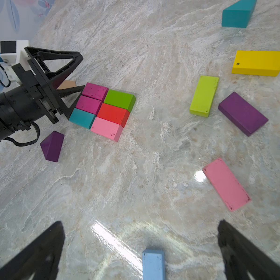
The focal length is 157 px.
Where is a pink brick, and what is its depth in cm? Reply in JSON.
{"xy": [227, 183], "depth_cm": 20.6}
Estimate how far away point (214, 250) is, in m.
0.204
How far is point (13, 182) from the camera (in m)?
0.361
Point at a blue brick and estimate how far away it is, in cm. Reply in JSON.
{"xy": [153, 264], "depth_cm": 20.9}
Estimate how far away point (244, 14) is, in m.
0.255
